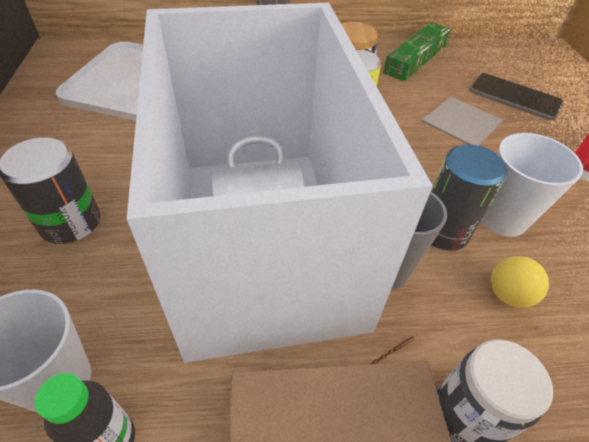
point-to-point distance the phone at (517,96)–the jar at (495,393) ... 0.62 m
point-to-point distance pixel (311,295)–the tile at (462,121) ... 0.49 m
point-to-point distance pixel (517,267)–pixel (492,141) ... 0.30 m
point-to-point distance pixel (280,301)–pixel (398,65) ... 0.58 m
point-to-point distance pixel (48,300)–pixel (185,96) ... 0.28 m
